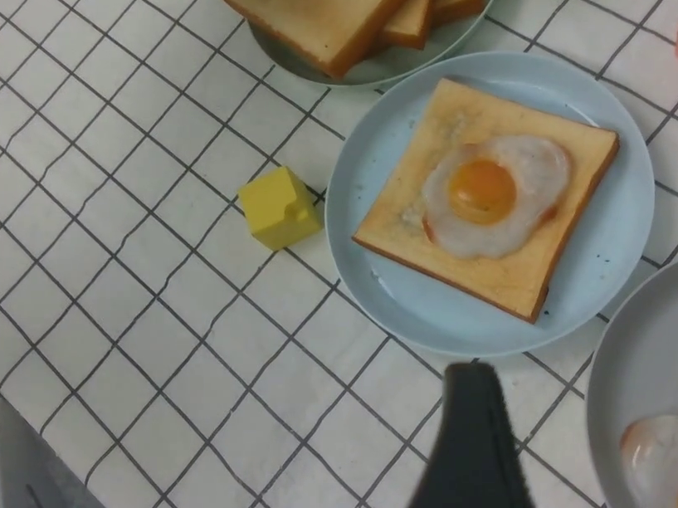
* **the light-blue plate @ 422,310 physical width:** 19 cm
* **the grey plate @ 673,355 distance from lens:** 39 cm
